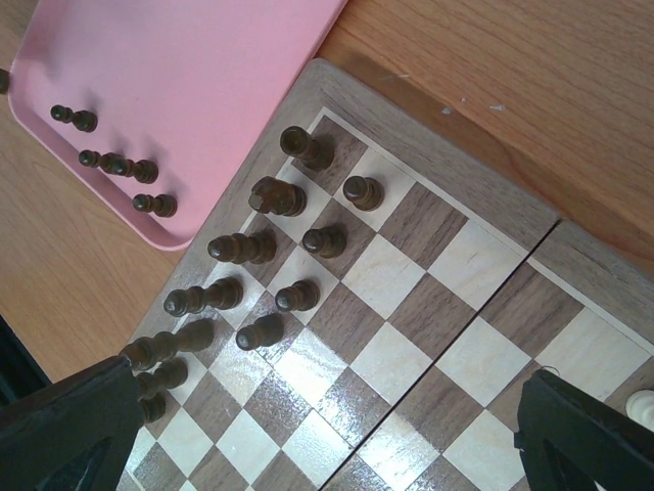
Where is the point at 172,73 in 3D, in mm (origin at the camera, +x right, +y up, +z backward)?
(-104, 115, -266)

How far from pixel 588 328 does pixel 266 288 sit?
151 mm

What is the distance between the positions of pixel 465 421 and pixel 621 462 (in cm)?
13.0

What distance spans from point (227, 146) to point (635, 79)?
21.4 cm

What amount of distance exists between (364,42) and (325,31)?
0.074 feet

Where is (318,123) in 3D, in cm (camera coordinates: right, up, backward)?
(-0.5, 6.3, -20.6)

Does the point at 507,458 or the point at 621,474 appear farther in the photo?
the point at 507,458

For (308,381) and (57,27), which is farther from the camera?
(57,27)

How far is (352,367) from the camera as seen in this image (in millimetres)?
199

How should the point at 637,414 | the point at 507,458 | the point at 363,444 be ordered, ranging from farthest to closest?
the point at 363,444, the point at 507,458, the point at 637,414

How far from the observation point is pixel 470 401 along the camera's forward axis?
17.9 centimetres

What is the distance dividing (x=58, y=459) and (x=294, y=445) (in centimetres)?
16.1

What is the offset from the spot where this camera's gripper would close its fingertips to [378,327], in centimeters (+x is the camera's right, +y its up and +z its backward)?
(2.4, -0.6, -9.9)

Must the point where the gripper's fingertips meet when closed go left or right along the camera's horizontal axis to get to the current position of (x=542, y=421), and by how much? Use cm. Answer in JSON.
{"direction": "right", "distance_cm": 4.3}

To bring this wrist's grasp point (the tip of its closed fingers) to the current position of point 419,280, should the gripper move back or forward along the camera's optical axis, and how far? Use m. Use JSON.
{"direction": "forward", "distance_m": 0.092}

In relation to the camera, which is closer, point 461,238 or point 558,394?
point 558,394

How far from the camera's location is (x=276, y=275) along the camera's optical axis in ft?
0.702

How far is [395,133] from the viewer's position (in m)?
0.192

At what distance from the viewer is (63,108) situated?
270 mm

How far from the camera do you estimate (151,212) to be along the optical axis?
0.272m

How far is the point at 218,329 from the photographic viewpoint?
0.227 metres

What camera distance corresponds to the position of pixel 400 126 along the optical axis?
7.52 inches

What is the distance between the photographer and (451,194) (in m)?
0.183

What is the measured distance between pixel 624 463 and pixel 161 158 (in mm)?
277

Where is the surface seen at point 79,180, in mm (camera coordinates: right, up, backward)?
(-188, 49, -300)

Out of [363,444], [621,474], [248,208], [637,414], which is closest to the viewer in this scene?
[621,474]

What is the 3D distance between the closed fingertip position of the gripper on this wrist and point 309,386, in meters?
0.119
